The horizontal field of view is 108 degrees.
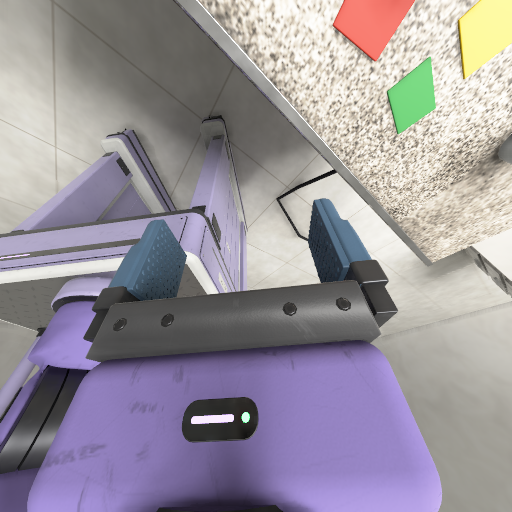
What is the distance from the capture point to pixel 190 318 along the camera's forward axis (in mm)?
64

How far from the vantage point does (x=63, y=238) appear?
387mm

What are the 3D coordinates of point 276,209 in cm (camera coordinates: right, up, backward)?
(15.5, 35.1, -138.7)

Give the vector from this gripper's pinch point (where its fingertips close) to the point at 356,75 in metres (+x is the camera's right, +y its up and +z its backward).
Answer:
(0.141, 0.217, -0.109)

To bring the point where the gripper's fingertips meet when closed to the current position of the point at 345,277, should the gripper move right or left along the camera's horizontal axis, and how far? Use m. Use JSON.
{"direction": "right", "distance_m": 0.051}

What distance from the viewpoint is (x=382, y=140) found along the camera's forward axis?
0.982ft

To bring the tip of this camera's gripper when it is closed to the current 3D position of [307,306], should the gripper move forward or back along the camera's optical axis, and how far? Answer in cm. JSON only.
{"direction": "back", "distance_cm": 6.8}

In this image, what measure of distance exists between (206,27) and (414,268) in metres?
2.674

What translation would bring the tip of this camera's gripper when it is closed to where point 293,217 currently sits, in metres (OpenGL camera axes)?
(0.306, 0.287, -1.323)

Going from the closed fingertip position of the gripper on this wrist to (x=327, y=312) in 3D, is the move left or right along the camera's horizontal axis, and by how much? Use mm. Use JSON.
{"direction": "right", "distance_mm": 33}

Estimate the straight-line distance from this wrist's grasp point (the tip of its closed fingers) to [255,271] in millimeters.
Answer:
1867

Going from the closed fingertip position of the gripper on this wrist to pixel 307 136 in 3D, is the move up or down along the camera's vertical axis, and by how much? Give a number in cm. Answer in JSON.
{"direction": "up", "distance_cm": 16.0}

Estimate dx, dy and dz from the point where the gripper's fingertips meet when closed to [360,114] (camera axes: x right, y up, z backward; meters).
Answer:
(0.164, 0.191, -0.141)

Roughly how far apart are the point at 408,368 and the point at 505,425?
3.760ft

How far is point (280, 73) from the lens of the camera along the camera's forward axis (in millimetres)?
234

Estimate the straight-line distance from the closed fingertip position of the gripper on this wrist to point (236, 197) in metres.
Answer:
1.001

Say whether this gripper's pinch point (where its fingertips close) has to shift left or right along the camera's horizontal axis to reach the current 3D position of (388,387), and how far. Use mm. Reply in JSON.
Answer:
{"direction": "right", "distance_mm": 43}

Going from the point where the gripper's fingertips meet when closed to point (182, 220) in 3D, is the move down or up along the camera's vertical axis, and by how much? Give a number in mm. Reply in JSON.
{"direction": "up", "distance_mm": 55}

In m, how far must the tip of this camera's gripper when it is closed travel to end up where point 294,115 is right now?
0.223

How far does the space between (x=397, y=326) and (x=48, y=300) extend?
475.8cm
